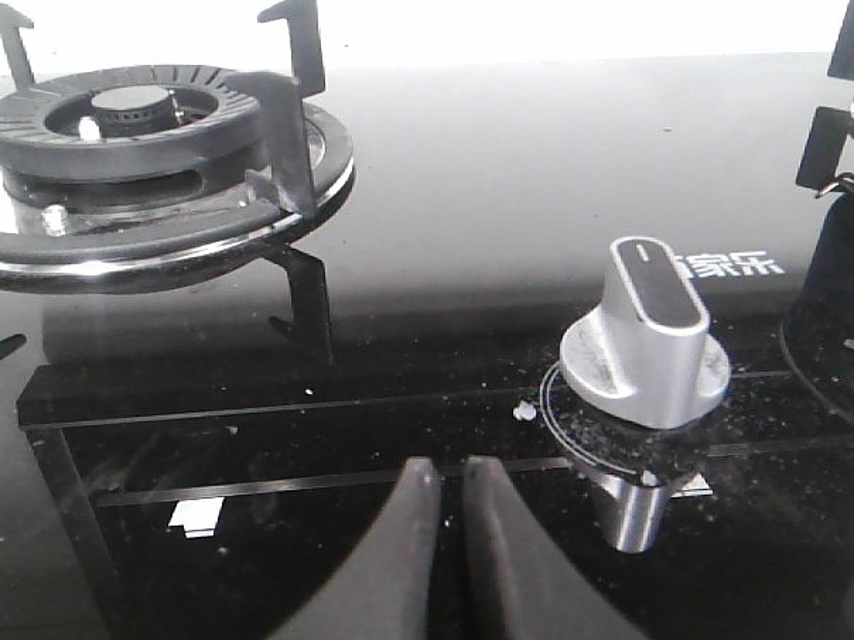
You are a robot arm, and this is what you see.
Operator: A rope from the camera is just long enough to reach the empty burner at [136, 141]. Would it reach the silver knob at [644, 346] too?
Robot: Yes
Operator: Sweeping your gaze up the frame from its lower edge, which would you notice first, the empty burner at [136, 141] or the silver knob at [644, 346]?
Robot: The silver knob
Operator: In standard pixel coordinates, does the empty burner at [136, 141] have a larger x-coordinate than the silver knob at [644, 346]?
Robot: No
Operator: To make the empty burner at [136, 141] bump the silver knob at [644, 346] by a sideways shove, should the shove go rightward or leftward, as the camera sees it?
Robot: Rightward
